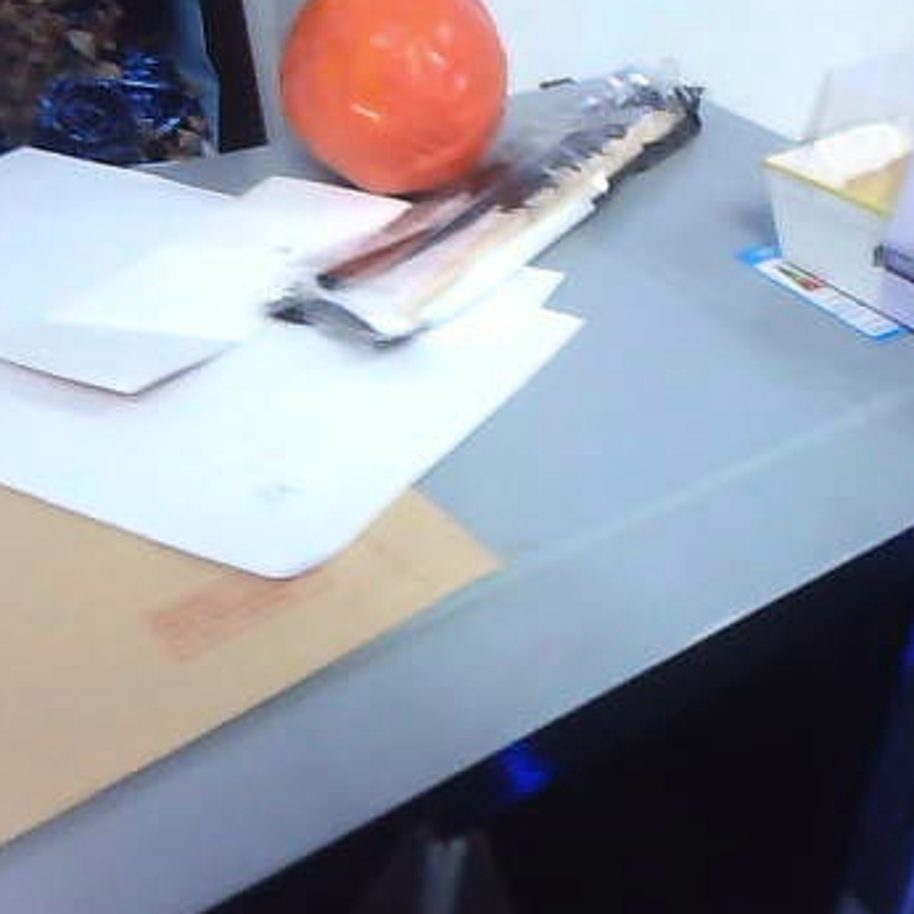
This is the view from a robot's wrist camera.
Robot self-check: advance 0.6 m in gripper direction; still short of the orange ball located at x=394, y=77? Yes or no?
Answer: no
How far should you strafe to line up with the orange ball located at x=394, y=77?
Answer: left: 0.045 m
